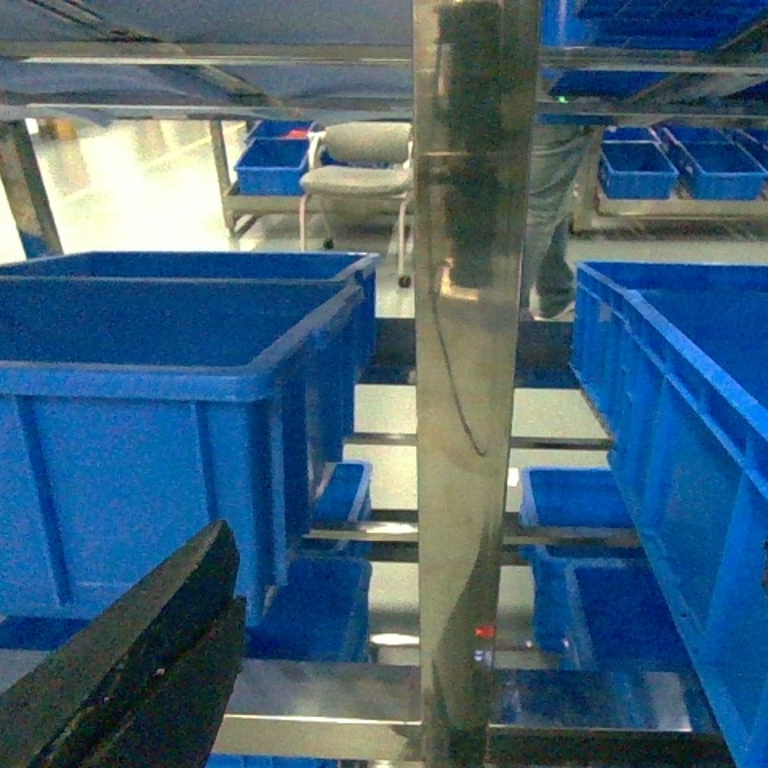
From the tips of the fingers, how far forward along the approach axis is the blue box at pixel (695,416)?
26.6 centimeters
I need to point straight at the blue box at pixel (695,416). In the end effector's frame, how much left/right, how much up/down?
right: 14.3 centimeters and down: 14.5 centimeters
